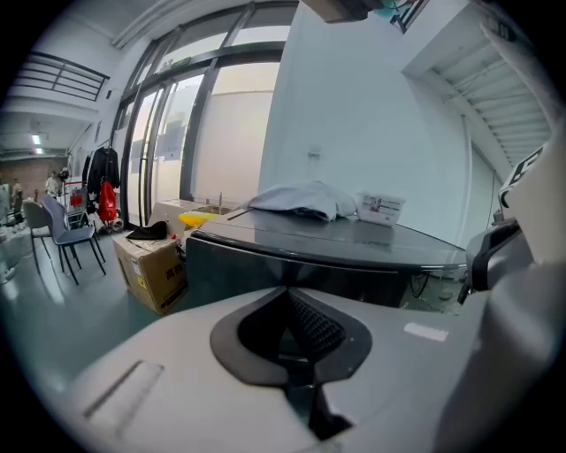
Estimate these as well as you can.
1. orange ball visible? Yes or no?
No.
2. I need the actual distance from point x=236, y=176 to point x=276, y=134, not the on-screen one. Answer in centimeters. Just the number.
59.9
3. How far off is point x=273, y=165 from whoever took this picture (centimeters)? Just the number.
86.7
